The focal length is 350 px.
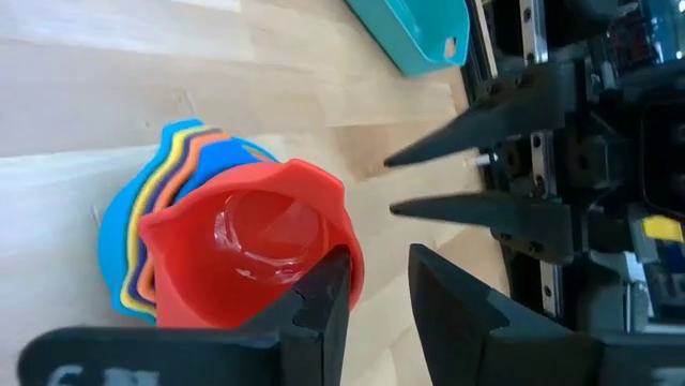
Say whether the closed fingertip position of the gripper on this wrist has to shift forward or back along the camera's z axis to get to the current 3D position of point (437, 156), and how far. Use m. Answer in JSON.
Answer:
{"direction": "forward", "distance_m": 0.053}

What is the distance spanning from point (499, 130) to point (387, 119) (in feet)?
0.614

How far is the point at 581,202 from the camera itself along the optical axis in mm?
164

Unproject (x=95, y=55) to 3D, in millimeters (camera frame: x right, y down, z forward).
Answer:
(-117, -66, 160)

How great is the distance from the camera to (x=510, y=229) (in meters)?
0.168

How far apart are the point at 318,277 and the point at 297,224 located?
0.048 meters

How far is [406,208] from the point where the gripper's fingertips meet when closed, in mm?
63

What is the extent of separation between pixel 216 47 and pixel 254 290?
6.16 inches

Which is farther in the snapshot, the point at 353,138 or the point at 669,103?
the point at 353,138

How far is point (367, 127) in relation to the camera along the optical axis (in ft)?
1.031

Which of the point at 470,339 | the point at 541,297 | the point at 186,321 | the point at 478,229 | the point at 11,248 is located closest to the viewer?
the point at 470,339

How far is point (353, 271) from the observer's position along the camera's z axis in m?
0.101

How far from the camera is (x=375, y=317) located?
28.3 centimetres

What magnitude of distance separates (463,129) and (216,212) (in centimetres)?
11.4

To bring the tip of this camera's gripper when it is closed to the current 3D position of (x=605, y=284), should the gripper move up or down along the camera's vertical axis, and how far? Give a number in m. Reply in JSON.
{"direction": "down", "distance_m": 0.023}

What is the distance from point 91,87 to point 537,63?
0.202 metres

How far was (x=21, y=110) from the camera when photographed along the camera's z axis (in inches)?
5.44

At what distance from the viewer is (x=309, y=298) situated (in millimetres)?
70

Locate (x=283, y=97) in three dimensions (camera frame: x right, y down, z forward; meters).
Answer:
(-0.044, -0.070, 0.244)

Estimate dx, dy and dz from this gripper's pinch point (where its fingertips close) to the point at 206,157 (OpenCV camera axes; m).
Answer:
(-0.061, -0.034, 0.017)

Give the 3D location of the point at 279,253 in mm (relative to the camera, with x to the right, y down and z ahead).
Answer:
(-25, 21, 131)

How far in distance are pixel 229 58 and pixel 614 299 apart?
0.817ft

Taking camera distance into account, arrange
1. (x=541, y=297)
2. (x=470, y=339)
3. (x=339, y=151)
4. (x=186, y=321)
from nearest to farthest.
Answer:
(x=470, y=339), (x=186, y=321), (x=541, y=297), (x=339, y=151)

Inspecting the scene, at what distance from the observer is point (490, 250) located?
1.579ft

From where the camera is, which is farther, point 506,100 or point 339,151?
point 339,151

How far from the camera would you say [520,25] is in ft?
0.565

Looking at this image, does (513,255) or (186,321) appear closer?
(186,321)
